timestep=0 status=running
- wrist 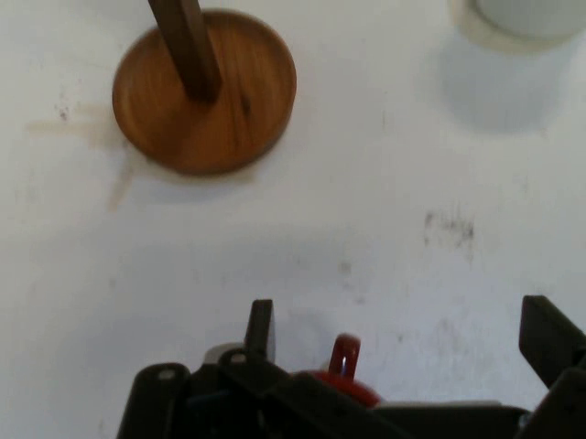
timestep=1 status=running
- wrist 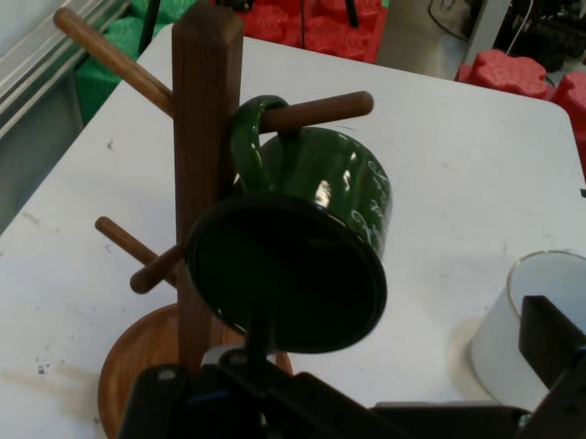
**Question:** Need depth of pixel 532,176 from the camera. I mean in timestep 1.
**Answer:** 687 millimetres.

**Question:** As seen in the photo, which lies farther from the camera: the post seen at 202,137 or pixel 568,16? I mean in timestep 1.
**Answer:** Pixel 568,16.

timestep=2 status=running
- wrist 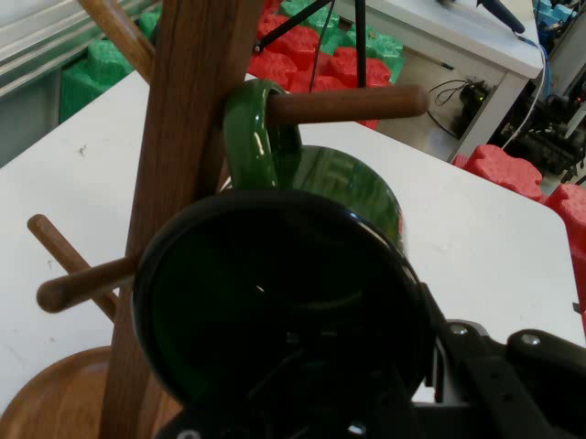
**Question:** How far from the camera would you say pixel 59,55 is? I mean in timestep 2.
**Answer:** 766 millimetres.

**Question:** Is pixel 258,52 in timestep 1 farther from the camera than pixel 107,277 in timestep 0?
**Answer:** Yes.

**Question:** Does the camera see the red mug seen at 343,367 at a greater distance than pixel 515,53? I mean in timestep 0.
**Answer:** No.

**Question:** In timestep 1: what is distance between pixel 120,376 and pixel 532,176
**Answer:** 529 millimetres.

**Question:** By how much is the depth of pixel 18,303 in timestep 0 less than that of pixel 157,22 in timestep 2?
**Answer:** 519 millimetres.

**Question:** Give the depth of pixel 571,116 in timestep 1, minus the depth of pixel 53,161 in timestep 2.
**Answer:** 376 millimetres.

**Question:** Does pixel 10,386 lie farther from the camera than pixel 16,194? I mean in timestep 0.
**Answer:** No.

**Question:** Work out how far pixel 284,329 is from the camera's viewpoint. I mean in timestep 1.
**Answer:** 274 millimetres.

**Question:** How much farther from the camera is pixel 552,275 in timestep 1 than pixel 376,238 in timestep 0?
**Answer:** 65 millimetres.

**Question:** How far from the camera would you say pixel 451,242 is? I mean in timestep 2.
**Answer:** 649 millimetres.

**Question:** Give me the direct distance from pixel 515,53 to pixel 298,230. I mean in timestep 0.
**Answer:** 228 millimetres.

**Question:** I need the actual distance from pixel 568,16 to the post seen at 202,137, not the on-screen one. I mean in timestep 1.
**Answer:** 2153 millimetres.

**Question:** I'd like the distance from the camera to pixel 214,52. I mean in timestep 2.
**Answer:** 152 millimetres.

